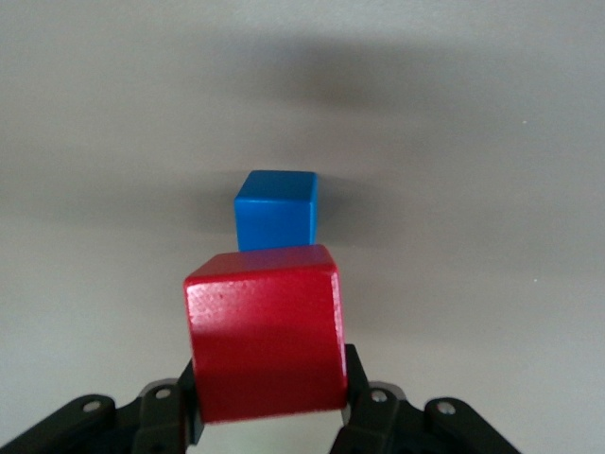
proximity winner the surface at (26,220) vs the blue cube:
the blue cube
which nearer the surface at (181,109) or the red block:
the red block
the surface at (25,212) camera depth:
29.8cm
